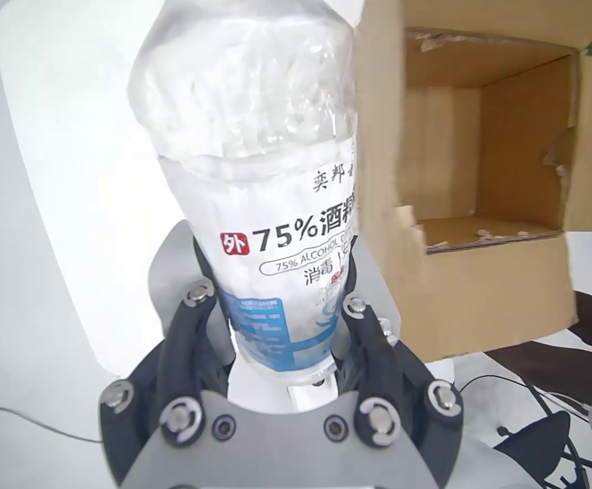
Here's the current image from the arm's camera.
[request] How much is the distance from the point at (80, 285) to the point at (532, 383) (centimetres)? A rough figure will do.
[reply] Around 133 centimetres
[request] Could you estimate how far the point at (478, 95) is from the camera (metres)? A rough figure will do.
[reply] Around 0.41 metres
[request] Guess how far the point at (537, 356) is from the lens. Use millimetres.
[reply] Around 881 millimetres
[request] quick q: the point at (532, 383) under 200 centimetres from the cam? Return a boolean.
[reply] True
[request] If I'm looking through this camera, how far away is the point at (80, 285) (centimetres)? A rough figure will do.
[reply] Around 39 centimetres
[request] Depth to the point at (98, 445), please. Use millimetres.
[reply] Around 1076 millimetres
